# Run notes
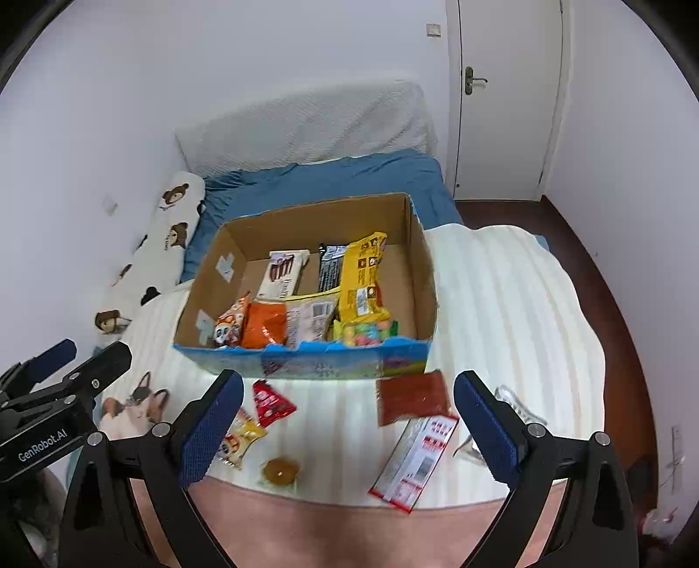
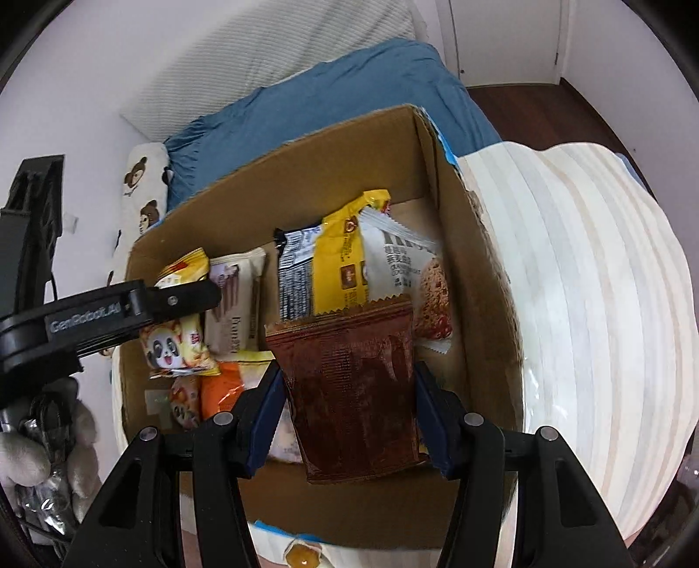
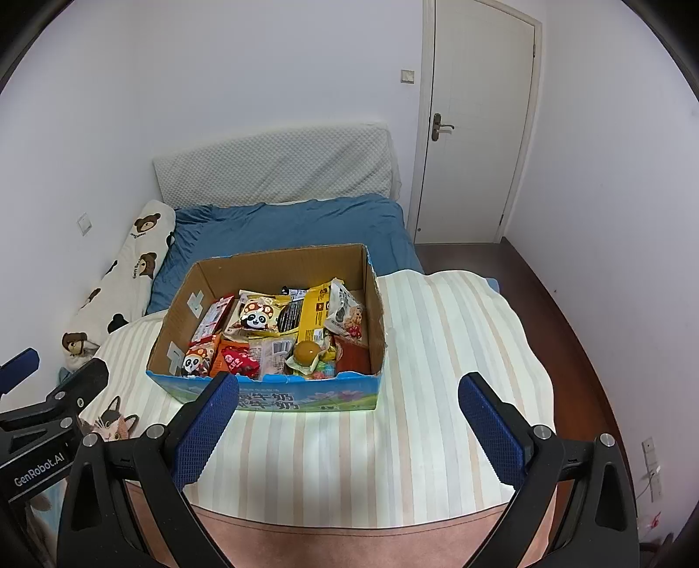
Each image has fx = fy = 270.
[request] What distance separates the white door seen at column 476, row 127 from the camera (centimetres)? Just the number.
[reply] 138.8
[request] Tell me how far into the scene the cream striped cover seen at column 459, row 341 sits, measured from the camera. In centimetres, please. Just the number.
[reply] 41.9
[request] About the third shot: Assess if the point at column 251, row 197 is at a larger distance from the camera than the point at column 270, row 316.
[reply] yes
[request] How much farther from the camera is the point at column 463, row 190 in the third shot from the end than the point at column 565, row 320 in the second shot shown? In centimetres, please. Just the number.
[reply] 160.9
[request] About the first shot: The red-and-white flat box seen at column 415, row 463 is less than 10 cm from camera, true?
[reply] no
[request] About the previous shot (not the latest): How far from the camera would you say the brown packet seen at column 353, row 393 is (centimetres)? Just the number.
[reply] 10.5
